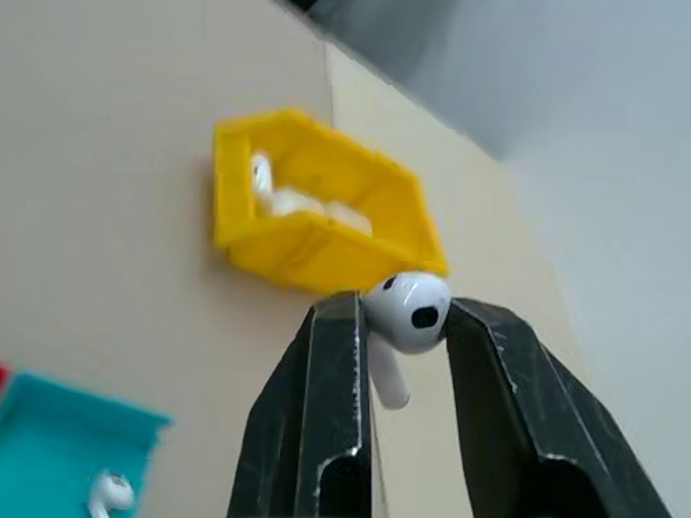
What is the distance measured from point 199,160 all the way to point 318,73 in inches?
12.08

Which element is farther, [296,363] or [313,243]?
[313,243]

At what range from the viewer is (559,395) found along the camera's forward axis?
6.3 cm

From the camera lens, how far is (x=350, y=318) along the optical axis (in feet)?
0.262

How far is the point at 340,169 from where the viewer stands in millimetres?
467

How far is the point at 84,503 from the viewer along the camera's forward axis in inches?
9.44

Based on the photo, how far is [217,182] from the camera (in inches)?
15.06

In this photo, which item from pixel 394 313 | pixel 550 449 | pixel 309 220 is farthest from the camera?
pixel 309 220

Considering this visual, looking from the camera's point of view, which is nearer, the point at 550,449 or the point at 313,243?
the point at 550,449

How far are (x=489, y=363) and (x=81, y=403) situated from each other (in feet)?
0.740

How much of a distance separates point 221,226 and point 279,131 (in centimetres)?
10.3

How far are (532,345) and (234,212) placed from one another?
31.2cm

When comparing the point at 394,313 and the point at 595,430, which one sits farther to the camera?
the point at 394,313

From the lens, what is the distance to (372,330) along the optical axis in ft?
0.321

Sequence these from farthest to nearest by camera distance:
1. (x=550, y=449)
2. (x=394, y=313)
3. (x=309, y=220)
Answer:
(x=309, y=220) → (x=394, y=313) → (x=550, y=449)

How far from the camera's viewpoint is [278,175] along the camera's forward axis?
45.4 centimetres

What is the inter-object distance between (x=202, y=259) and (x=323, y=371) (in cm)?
33.2

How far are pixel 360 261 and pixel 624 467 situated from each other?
335mm

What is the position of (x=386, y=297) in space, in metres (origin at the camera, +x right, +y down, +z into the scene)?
(0.007, 0.007, 0.094)

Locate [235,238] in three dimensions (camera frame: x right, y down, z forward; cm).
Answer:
(-7.0, -1.3, 35.2)

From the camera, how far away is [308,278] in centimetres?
39.4

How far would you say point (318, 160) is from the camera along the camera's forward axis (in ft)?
1.487

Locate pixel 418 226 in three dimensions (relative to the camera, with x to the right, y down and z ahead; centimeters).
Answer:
(6.4, -2.9, 47.5)
